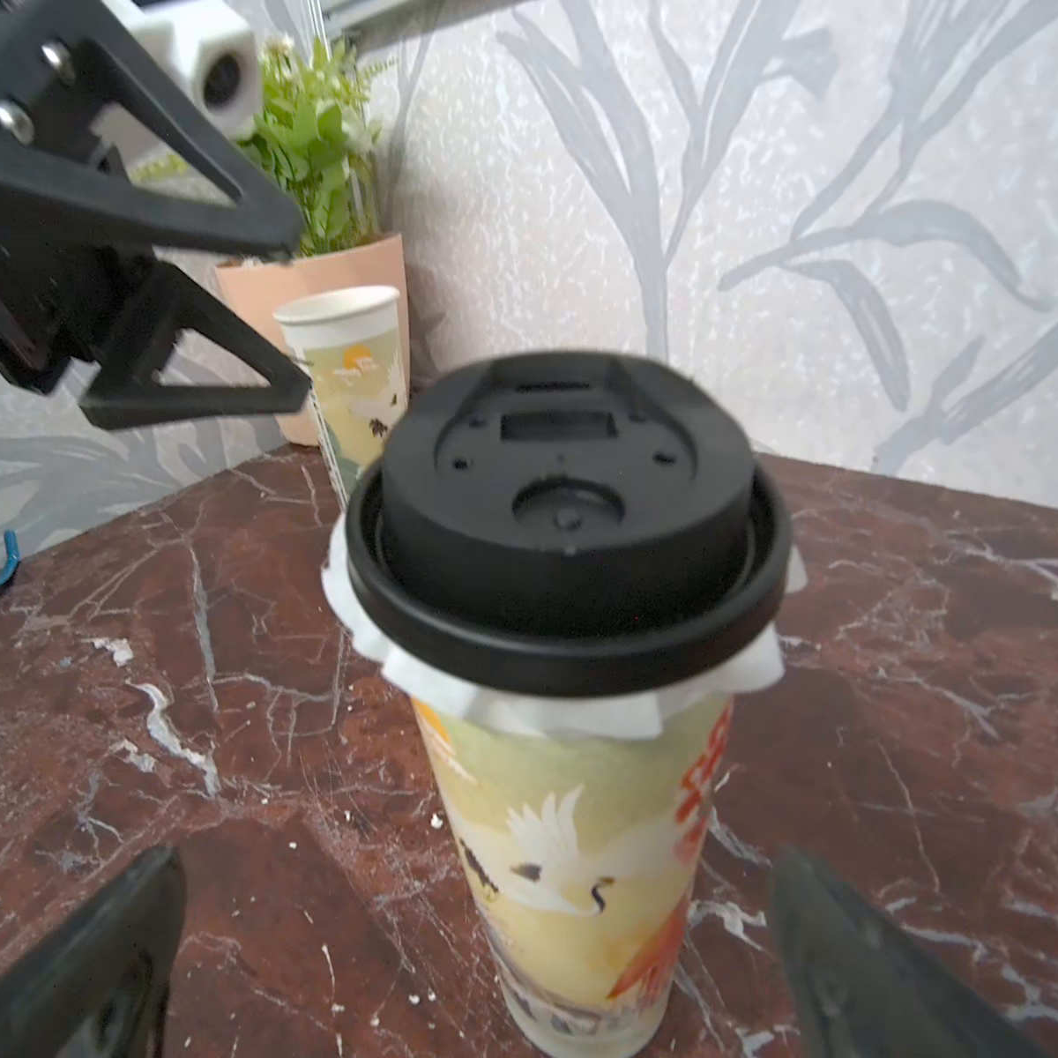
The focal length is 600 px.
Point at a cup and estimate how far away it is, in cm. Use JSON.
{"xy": [340, 328], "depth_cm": 38.5}
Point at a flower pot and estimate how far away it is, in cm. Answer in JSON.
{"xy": [257, 295], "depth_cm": 57.6}
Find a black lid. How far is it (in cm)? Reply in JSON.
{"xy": [569, 519], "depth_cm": 10.2}
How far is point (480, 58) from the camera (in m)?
0.58
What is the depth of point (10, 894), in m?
0.27
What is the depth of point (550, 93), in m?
0.55
